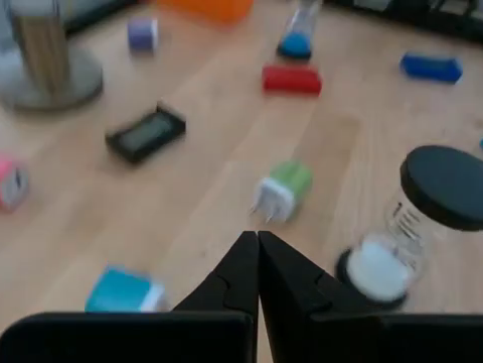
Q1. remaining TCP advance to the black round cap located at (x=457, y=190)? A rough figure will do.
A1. about 3 centimeters

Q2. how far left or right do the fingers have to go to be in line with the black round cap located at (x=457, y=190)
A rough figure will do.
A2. 9 centimeters to the right

